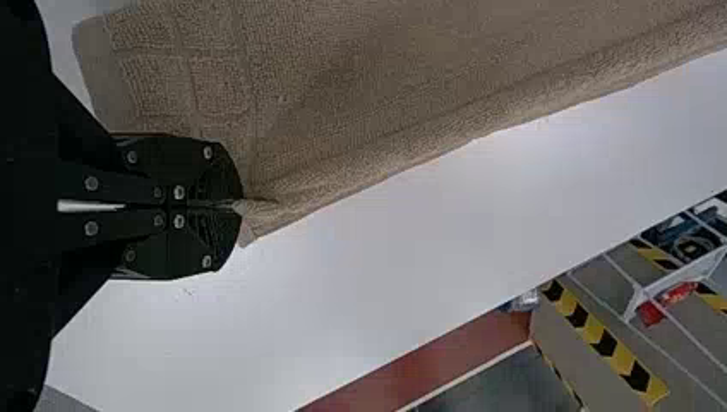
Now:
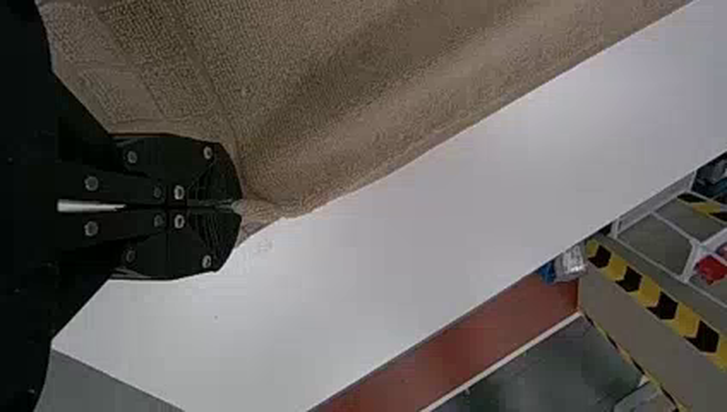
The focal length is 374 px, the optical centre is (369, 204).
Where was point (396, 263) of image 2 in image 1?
[354, 305]
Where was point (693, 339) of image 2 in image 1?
[628, 377]
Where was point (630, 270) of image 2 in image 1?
[579, 307]
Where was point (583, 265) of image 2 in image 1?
[537, 297]
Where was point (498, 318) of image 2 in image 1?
[452, 340]
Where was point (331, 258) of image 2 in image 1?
[294, 298]
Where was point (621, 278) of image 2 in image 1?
[570, 314]
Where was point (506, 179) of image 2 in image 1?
[461, 238]
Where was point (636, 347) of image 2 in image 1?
[578, 379]
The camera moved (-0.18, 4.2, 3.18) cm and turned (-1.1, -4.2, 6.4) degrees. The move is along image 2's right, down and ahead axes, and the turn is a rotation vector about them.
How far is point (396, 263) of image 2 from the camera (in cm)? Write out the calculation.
Same point in image 1: (354, 305)
Lens distortion: small
With the camera's turn undone = (354, 305) rotated by (1.1, 4.2, -6.4) degrees = (392, 297)
Shift in y = 297 - 263 = 34 px
Pixels from centre = 297 - 204 = 93 px
Depth = (focal length × move down - pixels from centre × move ahead) / shift = (374 × 4.2 - 93 × 3.18) / 34 = (1570.8 - 295.74) / 34 = 1275.06 / 34 = 37.5 cm
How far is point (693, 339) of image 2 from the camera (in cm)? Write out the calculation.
Same point in image 1: (628, 377)
Lens distortion: small
With the camera's turn undone = (628, 377) rotated by (1.1, 4.2, -6.4) degrees = (687, 345)
Shift in x = 687 - 693 = -6 px, too small to triangulate
Depth by eye ≈ 171.9 cm
